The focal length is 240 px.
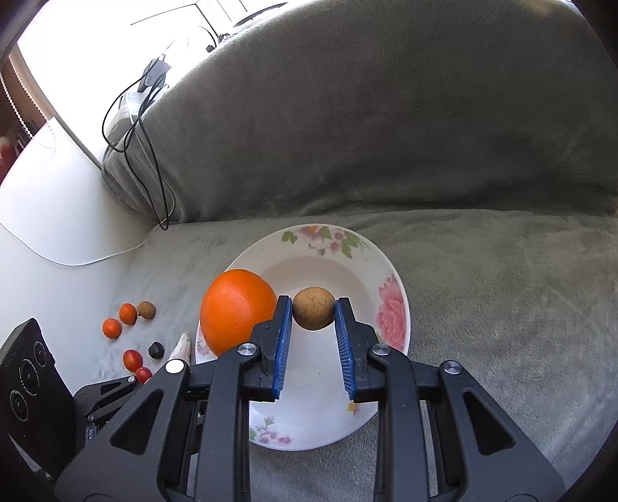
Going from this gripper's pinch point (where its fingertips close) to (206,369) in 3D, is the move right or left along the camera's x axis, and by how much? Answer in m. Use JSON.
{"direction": "left", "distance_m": 0.039}

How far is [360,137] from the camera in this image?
184 millimetres

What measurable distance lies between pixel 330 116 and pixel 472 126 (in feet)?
0.38

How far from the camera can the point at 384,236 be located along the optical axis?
20.5 cm

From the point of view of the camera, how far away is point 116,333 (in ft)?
0.99

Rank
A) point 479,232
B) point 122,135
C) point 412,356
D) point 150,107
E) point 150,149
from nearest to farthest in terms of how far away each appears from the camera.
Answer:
1. point 412,356
2. point 479,232
3. point 150,107
4. point 150,149
5. point 122,135

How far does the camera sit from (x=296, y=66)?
0.14 m

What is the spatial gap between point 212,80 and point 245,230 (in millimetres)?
183

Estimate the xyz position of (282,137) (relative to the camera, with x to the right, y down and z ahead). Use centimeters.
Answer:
(-2.6, -10.0, 20.7)

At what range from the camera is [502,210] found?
0.542 feet

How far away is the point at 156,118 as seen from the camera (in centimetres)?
21.1

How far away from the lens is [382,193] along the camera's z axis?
227 mm

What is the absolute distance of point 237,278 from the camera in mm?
168

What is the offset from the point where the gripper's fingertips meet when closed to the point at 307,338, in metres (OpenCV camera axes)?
(-0.003, 0.039, 0.049)

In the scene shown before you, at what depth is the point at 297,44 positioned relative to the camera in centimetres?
12.5

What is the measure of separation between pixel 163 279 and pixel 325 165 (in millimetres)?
297

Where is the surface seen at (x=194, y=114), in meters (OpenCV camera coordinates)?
(-0.120, -0.133, 0.199)

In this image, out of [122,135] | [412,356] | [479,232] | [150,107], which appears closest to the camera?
[412,356]

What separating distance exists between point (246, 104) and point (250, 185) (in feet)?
0.38

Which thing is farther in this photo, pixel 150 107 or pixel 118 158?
pixel 118 158

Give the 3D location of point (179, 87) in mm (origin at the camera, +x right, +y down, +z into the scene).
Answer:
(-130, -155, 173)

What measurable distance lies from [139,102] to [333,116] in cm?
34.7

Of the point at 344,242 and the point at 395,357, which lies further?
the point at 344,242

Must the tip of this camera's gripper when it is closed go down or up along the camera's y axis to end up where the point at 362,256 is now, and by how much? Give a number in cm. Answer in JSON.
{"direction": "up", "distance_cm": 2.7}

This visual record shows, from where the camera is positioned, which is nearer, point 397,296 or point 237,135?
point 397,296

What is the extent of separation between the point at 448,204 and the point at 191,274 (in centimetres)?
32.0

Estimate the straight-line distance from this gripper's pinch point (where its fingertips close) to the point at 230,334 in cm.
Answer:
6.0
